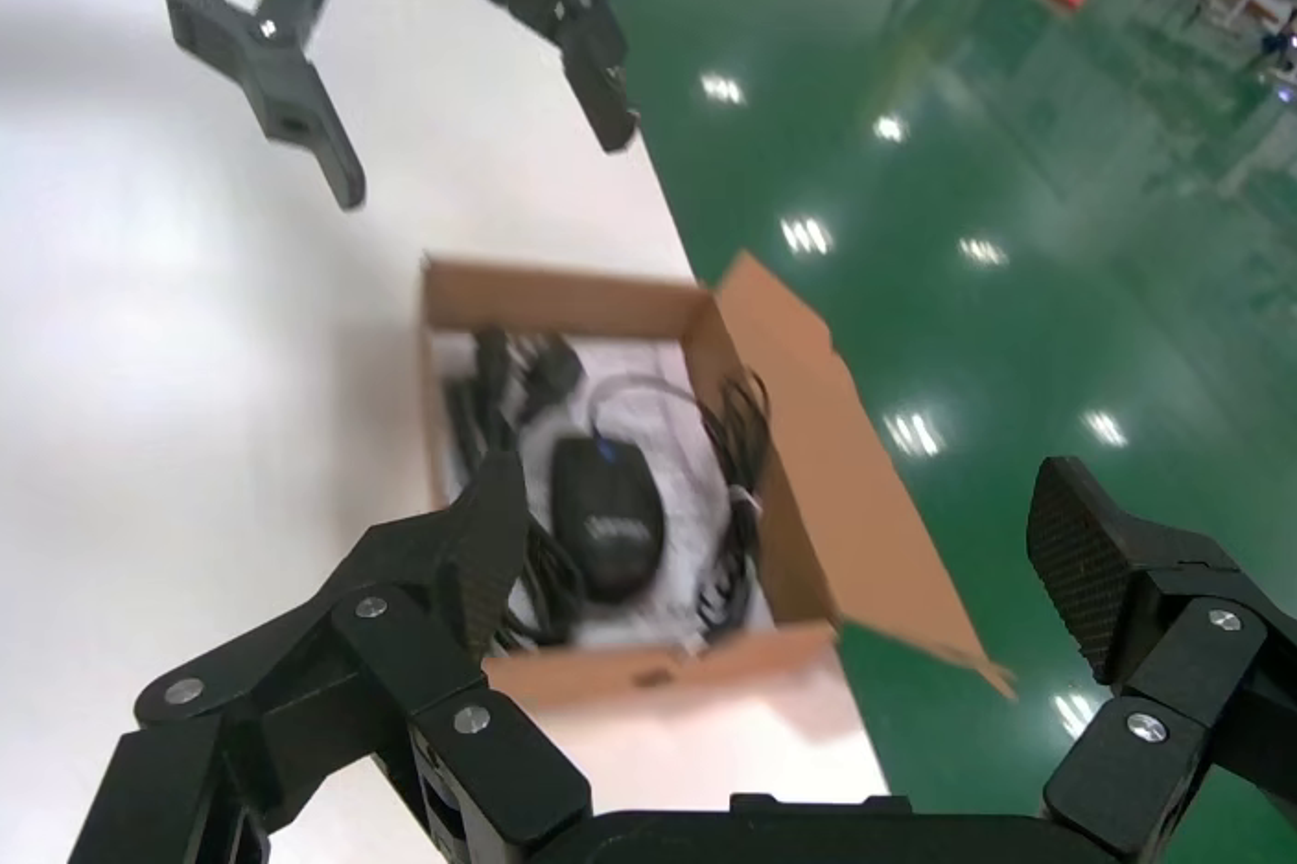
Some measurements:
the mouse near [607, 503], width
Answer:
Looks like 0.055 meters.
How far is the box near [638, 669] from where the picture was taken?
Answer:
It's 0.340 meters away.
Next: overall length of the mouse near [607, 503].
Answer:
Estimated 0.084 meters.
